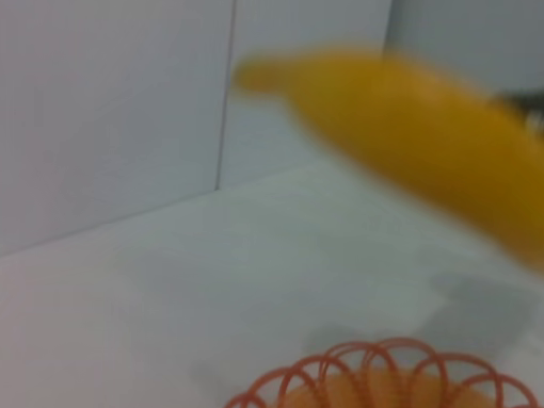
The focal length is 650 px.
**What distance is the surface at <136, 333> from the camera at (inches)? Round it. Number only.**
18

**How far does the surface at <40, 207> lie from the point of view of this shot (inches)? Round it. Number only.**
23

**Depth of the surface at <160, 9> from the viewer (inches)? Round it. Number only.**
24

